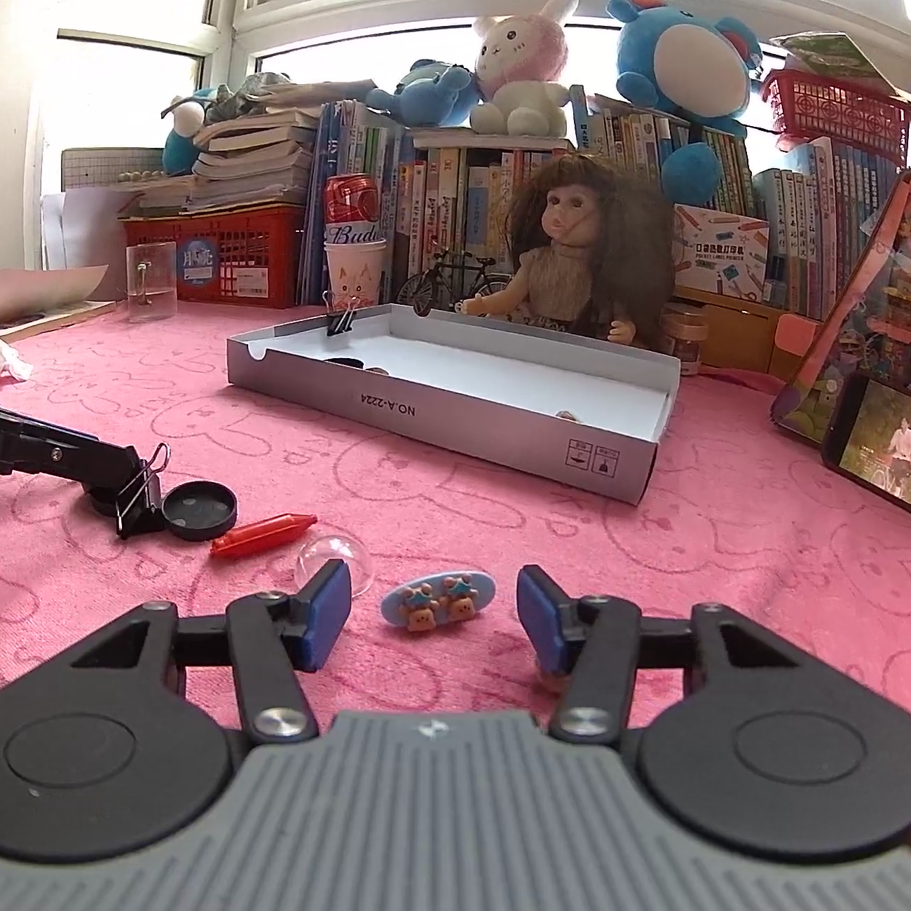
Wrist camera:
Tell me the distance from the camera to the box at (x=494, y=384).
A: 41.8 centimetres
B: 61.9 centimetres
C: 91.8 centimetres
A: 41.8 centimetres
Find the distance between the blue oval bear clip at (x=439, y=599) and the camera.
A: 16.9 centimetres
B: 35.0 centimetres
A: 16.9 centimetres
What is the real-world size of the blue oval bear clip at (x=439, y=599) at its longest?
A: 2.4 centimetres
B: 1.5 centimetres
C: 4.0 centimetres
C: 4.0 centimetres
